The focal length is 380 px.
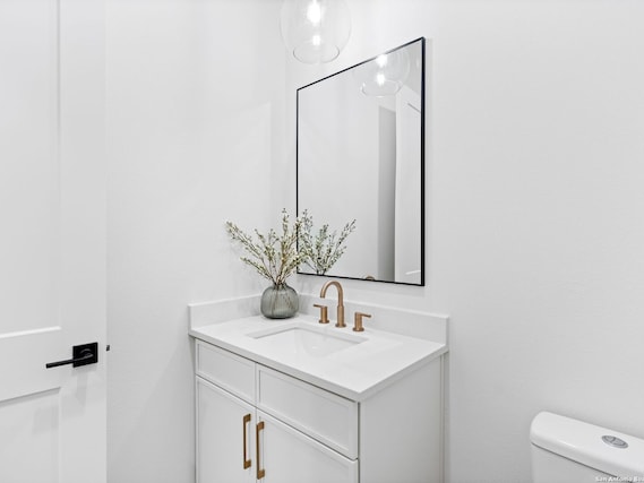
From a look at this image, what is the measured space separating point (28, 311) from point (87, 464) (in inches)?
19.8

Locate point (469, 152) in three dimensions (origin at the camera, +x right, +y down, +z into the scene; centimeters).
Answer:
(52, -32, 132)

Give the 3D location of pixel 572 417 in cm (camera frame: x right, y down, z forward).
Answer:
(74, 52, 110)

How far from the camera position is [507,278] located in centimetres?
123

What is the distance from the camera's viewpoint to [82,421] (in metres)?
1.16

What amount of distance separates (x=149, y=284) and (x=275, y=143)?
3.00ft

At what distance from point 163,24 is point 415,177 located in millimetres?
1198

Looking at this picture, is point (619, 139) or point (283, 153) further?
point (283, 153)

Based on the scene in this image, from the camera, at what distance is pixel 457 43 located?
1352 millimetres

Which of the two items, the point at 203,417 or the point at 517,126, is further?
the point at 203,417

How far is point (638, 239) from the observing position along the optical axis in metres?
0.99

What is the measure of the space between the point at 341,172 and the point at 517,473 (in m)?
1.31

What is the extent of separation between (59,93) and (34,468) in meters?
1.08

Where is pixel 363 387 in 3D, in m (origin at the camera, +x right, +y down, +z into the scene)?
(0.11, 0.40, 1.02)

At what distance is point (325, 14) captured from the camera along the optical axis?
4.37ft

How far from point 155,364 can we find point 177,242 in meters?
0.51

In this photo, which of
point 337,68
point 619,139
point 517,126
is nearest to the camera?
point 619,139

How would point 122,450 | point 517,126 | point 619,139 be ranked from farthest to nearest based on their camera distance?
point 122,450, point 517,126, point 619,139

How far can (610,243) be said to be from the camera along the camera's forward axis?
103cm

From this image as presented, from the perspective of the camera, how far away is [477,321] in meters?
1.30

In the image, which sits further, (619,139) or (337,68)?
(337,68)

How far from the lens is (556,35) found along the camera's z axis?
1.13 m

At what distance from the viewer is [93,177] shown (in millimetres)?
1178
